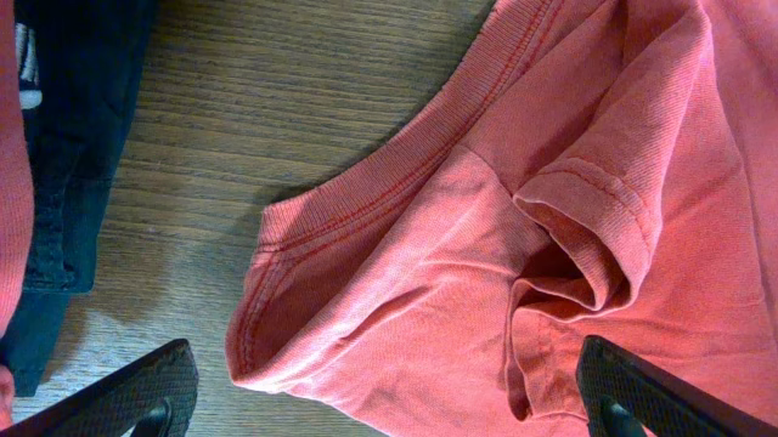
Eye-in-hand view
In the photo, the dark garment at (90, 30) is found to the left of the gripper.
In the photo, the red fabric at (552, 219) is found to the right of the gripper.
To point straight at the red fabric at (552, 219), the robot's hand shifts in its camera picture up.
The gripper's remaining advance to be level with the dark garment at (90, 30) is five centimetres.
Along where the gripper points, the separation between its tips and the red fabric at (552, 219) is five centimetres.
